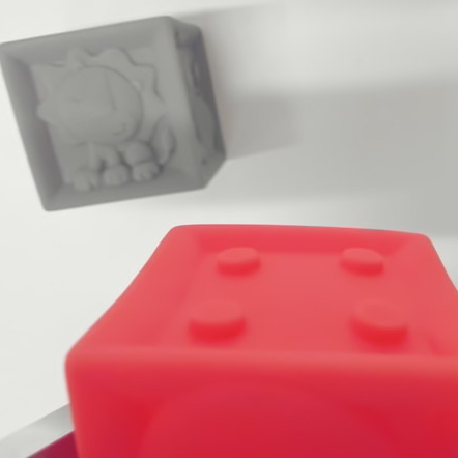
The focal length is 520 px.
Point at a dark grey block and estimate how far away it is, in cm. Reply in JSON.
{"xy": [114, 108], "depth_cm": 16.6}
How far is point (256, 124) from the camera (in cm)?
21.6
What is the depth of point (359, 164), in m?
0.221
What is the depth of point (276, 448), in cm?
7.3
